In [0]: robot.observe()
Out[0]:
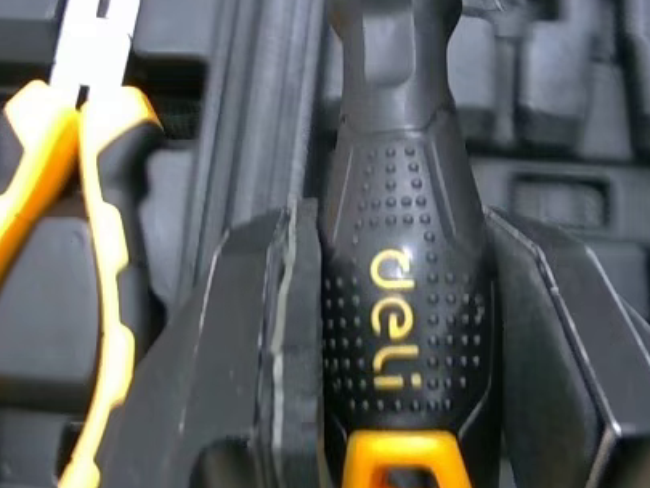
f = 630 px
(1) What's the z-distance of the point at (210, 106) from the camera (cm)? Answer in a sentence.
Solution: It's about 13.4 cm away.
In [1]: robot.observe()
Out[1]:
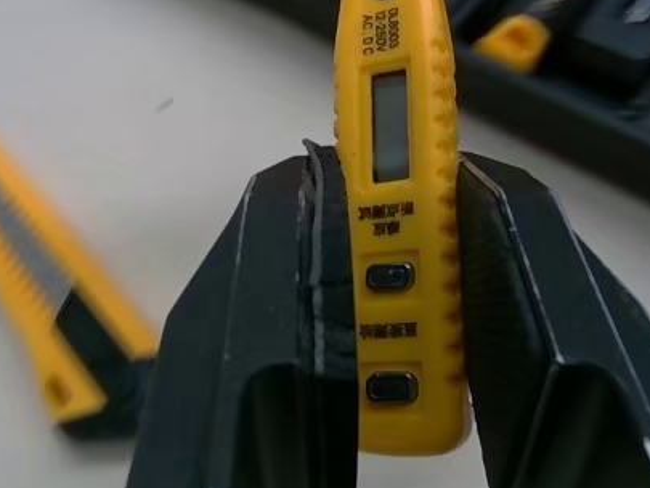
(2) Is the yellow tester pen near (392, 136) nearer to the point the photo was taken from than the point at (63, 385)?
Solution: yes
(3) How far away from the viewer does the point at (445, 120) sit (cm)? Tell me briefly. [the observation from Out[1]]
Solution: Maybe 8.4 cm.
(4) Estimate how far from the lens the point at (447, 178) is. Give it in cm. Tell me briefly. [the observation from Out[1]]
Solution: Looks like 8.2 cm.
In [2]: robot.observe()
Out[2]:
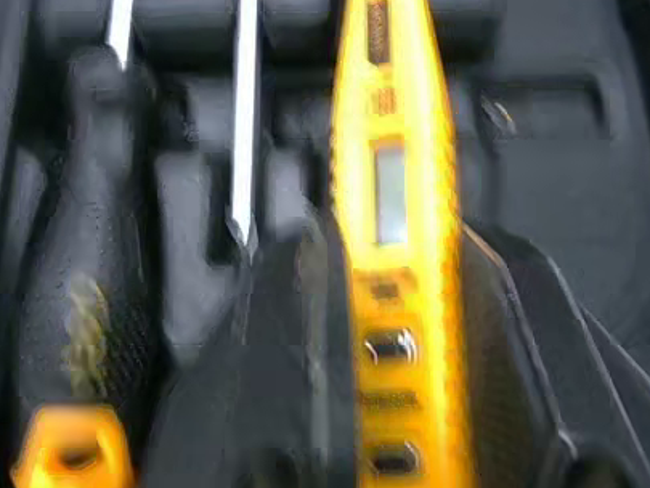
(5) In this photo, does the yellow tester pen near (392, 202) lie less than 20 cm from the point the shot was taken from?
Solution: yes
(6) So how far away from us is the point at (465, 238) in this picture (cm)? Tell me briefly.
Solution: About 8.7 cm from the camera.
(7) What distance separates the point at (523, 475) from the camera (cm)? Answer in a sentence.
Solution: Its depth is about 6.3 cm.
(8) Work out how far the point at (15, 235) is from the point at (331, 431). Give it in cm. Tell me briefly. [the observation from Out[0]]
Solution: Looks like 9.5 cm.
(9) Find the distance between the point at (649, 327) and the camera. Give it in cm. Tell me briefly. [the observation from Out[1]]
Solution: About 6.0 cm from the camera.
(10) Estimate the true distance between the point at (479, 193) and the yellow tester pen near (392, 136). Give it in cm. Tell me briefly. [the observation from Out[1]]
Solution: Best guess: 1.6 cm.
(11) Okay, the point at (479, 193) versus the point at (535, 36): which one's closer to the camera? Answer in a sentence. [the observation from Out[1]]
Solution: The point at (479, 193) is closer.
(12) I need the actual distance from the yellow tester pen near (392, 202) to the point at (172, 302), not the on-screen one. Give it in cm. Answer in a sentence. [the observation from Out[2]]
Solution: I get 3.8 cm.
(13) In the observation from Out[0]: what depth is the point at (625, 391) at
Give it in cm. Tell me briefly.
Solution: Estimated at 5.7 cm.
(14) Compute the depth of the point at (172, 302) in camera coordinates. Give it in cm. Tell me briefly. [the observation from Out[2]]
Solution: 10.2 cm, roughly.
